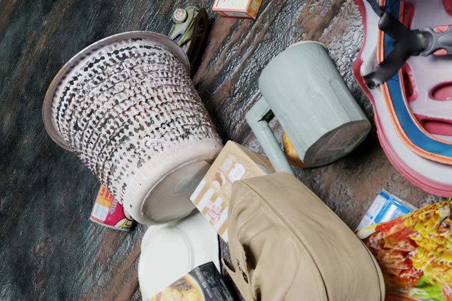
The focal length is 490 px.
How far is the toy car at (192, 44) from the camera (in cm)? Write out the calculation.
Opposite edges: (204, 8), (191, 74)
Actual span ~ 10.7 cm
Span in the image = sqrt((204 - 191)**2 + (74 - 8)**2) = 67 px
Depth = focal length * actual span / span in the image = 490 * 10.7 / 67 = 78.3 cm
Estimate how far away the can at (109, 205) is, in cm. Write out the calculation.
Opposite edges: (92, 207), (135, 223)
Actual span ~ 7.4 cm
Span in the image = sqrt((135 - 92)**2 + (223 - 207)**2) = 46 px
Depth = focal length * actual span / span in the image = 490 * 7.4 / 46 = 78.8 cm
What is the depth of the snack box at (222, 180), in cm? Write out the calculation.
Opposite edges: (258, 153), (209, 223)
Actual span ~ 10.7 cm
Span in the image = sqrt((258 - 209)**2 + (223 - 153)**2) = 85 px
Depth = focal length * actual span / span in the image = 490 * 10.7 / 85 = 61.7 cm
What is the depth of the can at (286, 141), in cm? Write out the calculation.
Opposite edges: (312, 41), (291, 165)
Actual span ~ 15.4 cm
Span in the image = sqrt((312 - 291)**2 + (165 - 41)**2) = 126 px
Depth = focal length * actual span / span in the image = 490 * 15.4 / 126 = 59.9 cm
